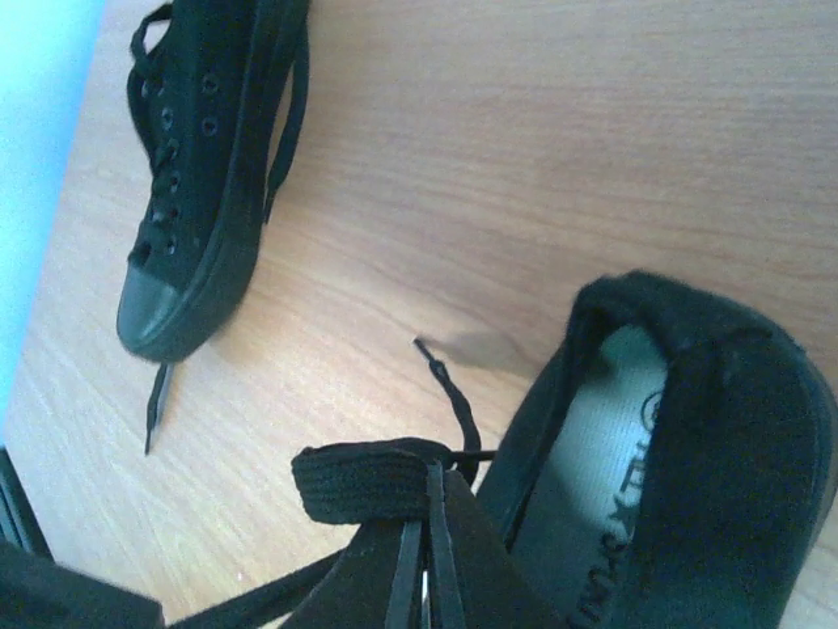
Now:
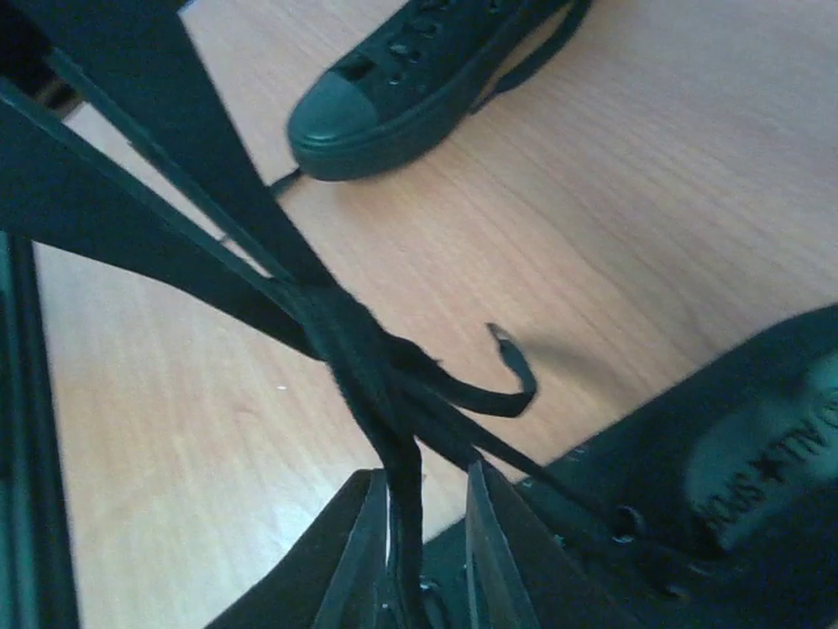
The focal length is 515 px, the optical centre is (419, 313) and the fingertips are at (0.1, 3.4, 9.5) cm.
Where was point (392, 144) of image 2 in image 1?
[204, 304]
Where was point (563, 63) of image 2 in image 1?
[311, 128]
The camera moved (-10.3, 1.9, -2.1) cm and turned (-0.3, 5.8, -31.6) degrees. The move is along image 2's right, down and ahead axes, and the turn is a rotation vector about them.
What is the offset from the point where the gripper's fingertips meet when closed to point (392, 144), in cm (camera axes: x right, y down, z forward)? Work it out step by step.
In image 1: (204, 304)
Lens distortion: small
Corrected for the turn = (204, 304) rotated by (0.3, -5.8, 31.6) degrees = (182, 170)
Disparity in x = 182 − 392 = -210 px
Pixels from centre = 182 − 419 = -237 px
Depth = (focal length × move right − pixels from centre × move ahead) / disparity = (515 × (-10.3) − (-237) × (-2.1)) / (-210) = (-5304.5 − 497.7) / (-210) = -5802.2 / (-210) = 27.6 cm
Right of the camera = (x − centre x) × depth / focal length = (392 − 419) × 27.6 / 515 = -1.4 cm
Down from the camera = (y − centre y) × depth / focal length = (144 − 313) × 27.6 / 515 = -9.1 cm
Offset = (right, down, depth) − fingertips = (-1.4, -9.1, 27.6) − (0.1, 3.4, 9.5) = (-1.5, -12.5, 18.1) cm
Would the fingertips close on that exact spot? no
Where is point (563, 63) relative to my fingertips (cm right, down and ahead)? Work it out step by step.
In image 1: (311, 128)
Lens distortion: small
Corrected for the turn = (311, 128) rotated by (0.3, -5.8, 31.6) degrees = (375, 78)
Disparity in x = 375 − 563 = -188 px
Pixels from centre = 375 − 419 = -44 px
Depth = (focal length × move right − pixels from centre × move ahead) / disparity = (515 × (-10.3) − (-44) × (-2.1)) / (-188) = (-5304.5 − 92.4) / (-188) = -5396.9 / (-188) = 28.7 cm
Right of the camera ≈ 8.1 cm
Down from the camera ≈ -14.1 cm
Offset = (right, down, depth) − fingertips = (8.1, -14.1, 28.7) − (0.1, 3.4, 9.5) = (8.0, -17.5, 19.2) cm
Would the fingertips close on that exact spot? no
